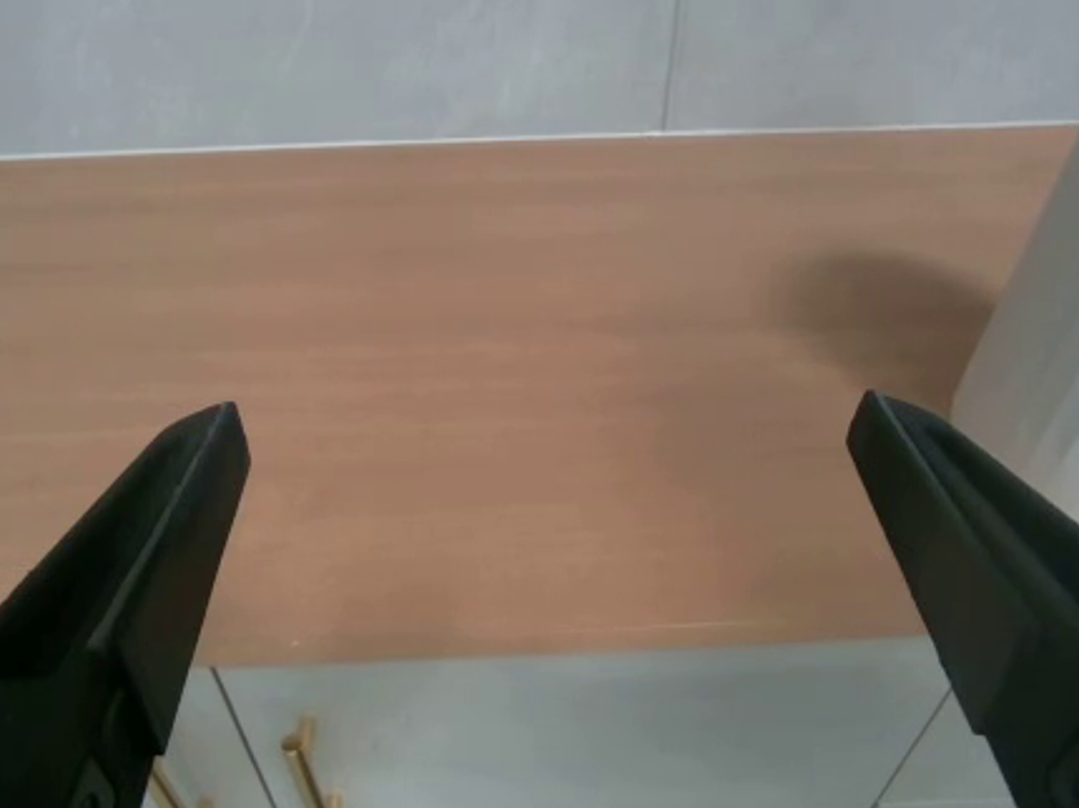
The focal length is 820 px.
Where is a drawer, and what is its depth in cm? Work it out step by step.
Pixel: (653, 764)
Opposite edges: (266, 783), (898, 755)
Apparent span = sqrt((898 - 266)^2 + (783 - 755)^2) = 633 px
Actual span: about 34.3 cm
Depth = focal length * actual span / apparent span = 820 * 34.3 / 633 = 44.4 cm
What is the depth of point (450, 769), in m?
0.42
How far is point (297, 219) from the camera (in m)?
0.64
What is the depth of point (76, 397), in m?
0.47
